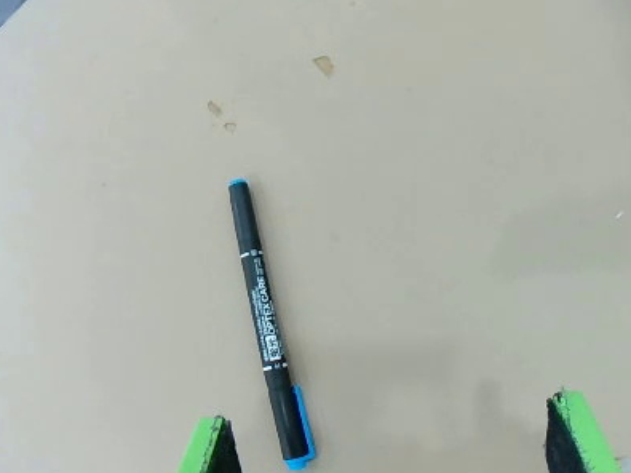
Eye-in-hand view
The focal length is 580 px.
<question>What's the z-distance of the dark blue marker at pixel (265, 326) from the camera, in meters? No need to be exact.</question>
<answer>0.25 m.</answer>
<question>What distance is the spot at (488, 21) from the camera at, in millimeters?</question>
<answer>The camera is 253 mm from the spot at (488, 21).</answer>
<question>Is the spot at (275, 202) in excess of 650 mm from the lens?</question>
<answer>no</answer>
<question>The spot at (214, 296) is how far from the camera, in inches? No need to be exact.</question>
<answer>The camera is 11 in from the spot at (214, 296).</answer>
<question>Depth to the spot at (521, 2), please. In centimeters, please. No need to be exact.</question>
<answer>About 25 cm.</answer>
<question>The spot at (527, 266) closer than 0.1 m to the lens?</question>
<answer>no</answer>
